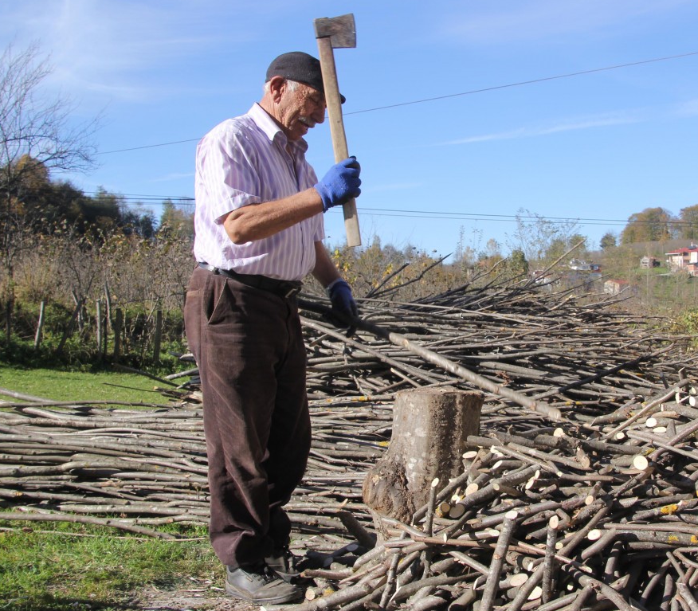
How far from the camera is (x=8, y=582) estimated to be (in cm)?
300

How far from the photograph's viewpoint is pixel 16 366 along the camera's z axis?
12.4 meters

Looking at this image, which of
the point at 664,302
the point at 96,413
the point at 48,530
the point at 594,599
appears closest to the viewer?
the point at 594,599

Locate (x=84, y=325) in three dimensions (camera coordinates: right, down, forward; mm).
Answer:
(-5037, 379, 13905)

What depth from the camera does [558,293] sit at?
6664 mm

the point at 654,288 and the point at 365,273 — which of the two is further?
the point at 654,288

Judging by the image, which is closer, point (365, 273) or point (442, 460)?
point (442, 460)

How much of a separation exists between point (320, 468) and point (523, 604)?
2.14 m

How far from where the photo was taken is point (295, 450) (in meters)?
3.10

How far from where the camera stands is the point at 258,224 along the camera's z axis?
2651 mm

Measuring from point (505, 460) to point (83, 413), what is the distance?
357 centimetres

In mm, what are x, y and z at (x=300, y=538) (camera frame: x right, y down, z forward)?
(-246, 1188, 3716)

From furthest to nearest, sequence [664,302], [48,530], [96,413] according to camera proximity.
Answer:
[664,302] → [96,413] → [48,530]

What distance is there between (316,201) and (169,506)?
82.7 inches

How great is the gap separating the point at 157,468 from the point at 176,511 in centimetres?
38

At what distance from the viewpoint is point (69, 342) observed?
516 inches

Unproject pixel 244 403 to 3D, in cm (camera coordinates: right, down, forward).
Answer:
(-40, 38, 280)

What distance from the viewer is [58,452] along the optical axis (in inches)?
172

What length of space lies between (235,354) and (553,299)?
463 centimetres

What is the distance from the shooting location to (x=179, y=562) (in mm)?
3356

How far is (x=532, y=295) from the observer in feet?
21.2

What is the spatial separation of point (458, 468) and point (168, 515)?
6.09ft

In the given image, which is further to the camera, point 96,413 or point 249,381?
point 96,413
